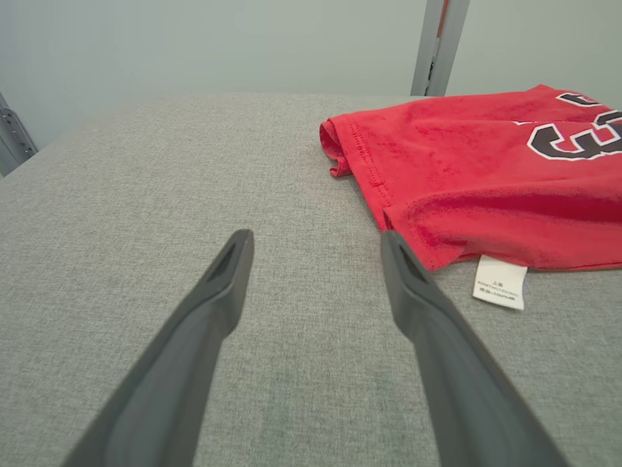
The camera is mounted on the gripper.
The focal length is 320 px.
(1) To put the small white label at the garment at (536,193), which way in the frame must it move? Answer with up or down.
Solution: up
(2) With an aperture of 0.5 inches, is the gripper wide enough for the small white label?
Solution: no
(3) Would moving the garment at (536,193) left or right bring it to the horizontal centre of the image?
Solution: left
